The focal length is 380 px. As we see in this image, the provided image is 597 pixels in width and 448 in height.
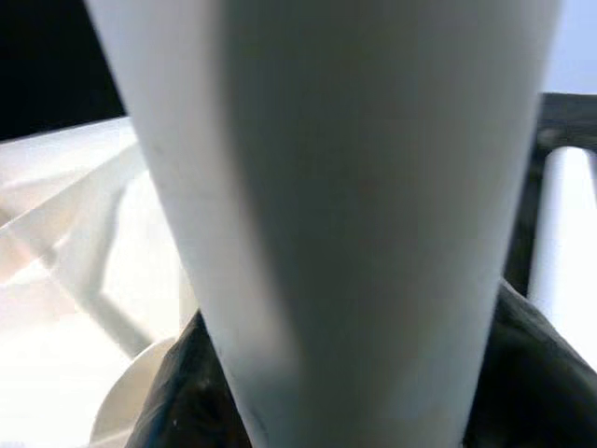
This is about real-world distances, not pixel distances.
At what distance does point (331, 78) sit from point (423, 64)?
0.012 m

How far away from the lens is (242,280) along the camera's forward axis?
0.181 feet

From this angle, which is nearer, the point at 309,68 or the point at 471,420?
the point at 309,68

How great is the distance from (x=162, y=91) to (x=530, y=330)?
6.8 cm

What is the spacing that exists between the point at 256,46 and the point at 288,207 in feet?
0.063

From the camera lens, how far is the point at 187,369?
6.1 cm

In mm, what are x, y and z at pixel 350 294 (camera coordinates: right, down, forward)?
(7, 10, 53)

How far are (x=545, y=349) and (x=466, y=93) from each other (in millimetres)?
44

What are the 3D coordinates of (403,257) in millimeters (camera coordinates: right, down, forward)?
(14, 5, 54)

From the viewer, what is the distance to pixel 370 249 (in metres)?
0.051

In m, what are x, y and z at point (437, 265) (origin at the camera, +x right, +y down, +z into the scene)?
(0.021, 0.007, 0.058)

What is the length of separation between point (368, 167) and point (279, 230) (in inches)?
0.56

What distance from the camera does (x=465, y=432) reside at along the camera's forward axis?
6.5 cm

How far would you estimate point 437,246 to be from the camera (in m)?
0.058

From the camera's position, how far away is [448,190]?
60 mm

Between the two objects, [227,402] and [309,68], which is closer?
[309,68]

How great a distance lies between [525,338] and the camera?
6.2cm

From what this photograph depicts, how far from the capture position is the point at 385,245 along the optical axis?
2.05 inches

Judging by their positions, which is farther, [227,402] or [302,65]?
[227,402]

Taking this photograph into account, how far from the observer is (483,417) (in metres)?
0.063

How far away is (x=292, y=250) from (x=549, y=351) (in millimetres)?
45
